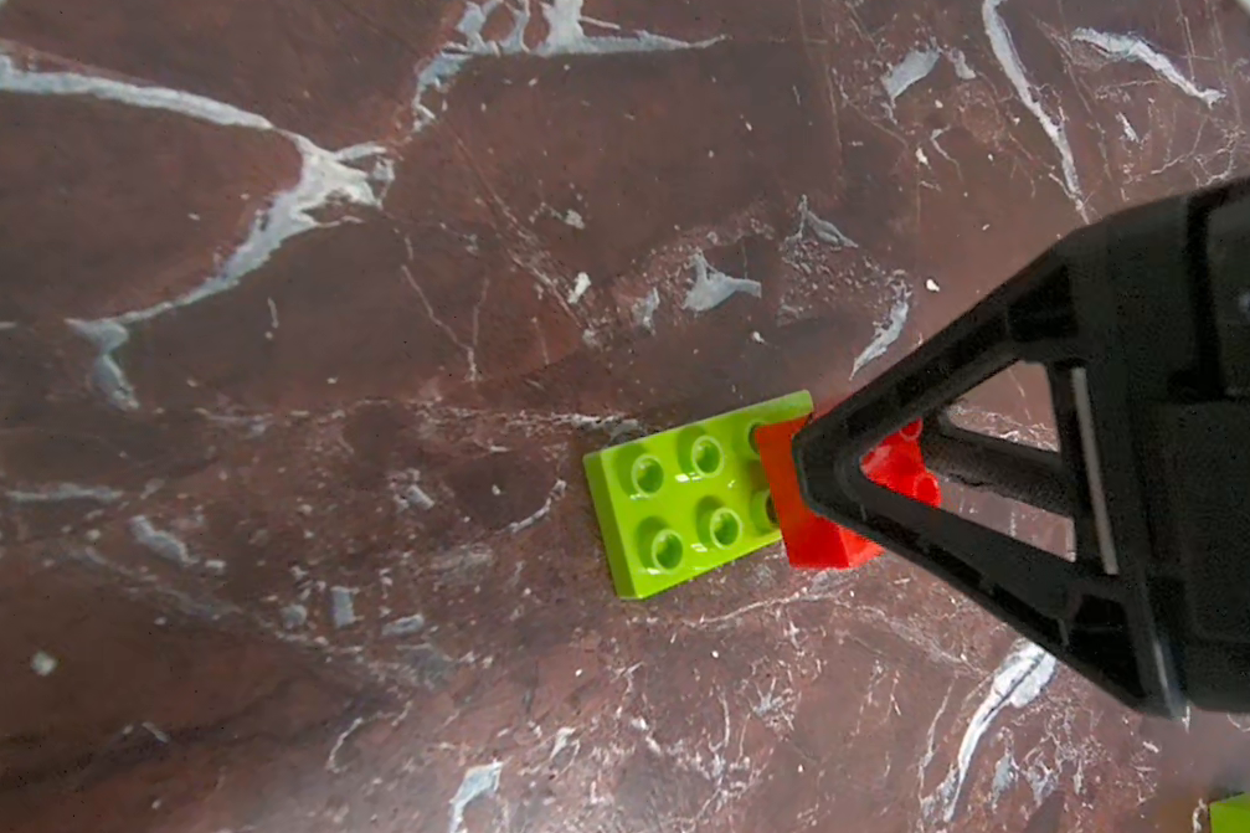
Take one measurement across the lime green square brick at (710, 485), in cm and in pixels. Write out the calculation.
Physical size ≈ 3.0 cm
Endpoints: (693, 424), (732, 559)
Size in pixels = √((732 - 693)² + (559 - 424)²) = 141 px
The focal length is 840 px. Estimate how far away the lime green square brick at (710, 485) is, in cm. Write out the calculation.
Distance = focal length · physical size / size in pixels = 840 · 3.0 / 141 = 17.9 cm
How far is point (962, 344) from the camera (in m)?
0.132
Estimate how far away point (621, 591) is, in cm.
18.7
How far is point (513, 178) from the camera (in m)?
0.188
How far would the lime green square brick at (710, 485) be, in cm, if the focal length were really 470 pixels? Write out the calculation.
Distance = focal length · physical size / size in pixels = 470 · 3.0 / 141 = 10.0 cm
